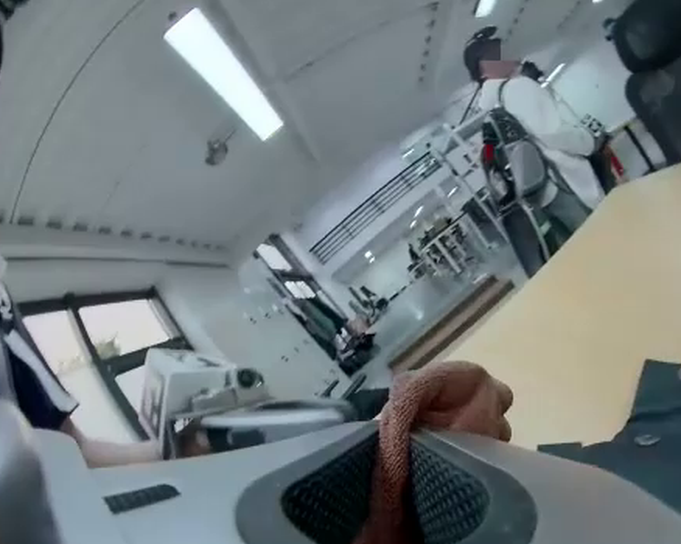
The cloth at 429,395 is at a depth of 88 mm.
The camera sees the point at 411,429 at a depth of 81 mm.
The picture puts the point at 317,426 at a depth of 116 mm.
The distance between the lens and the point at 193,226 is 2726 mm.
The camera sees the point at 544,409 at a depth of 161 mm.
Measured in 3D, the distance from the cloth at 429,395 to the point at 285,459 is 64 mm.
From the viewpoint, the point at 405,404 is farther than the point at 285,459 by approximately 24 mm.
